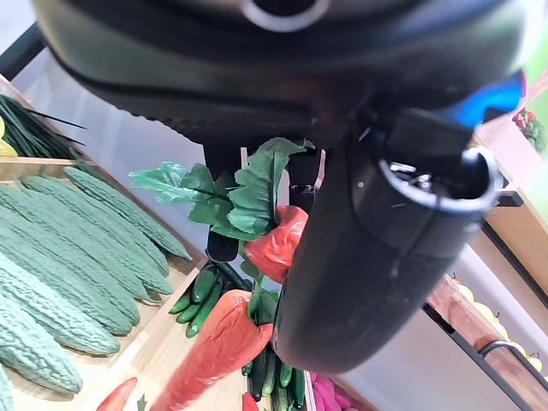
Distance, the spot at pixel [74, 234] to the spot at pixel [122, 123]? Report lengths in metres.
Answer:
0.446 m
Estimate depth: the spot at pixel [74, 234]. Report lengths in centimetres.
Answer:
43.5 cm
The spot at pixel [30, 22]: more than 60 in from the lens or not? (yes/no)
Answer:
no
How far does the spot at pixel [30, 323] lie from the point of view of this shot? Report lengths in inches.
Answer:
11.3 in
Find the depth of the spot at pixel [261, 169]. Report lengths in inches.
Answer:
4.3 in
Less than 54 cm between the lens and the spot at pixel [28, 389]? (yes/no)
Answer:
yes
